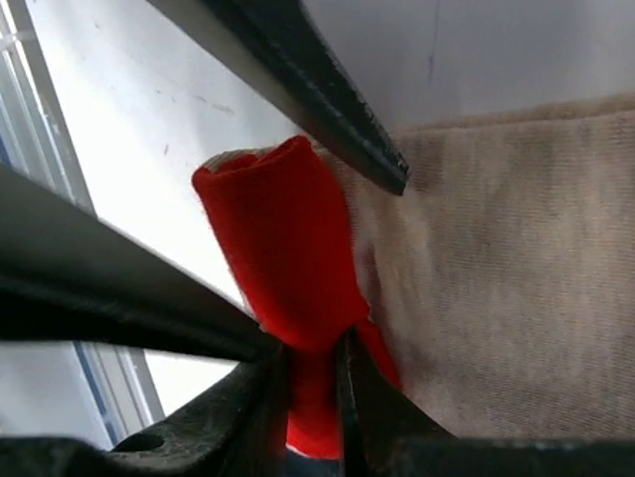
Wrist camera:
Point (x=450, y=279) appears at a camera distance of 0.128 meters.
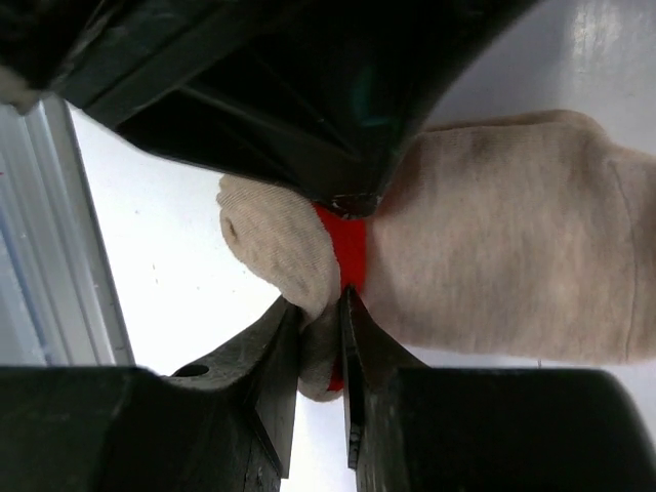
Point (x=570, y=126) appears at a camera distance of 0.116 meters.
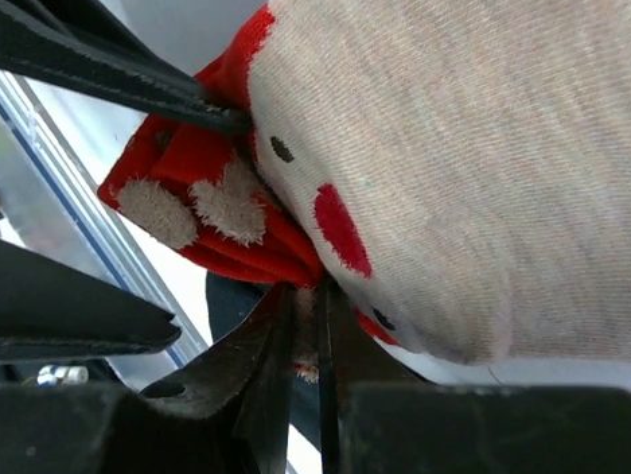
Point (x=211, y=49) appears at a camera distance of 0.134 meters.
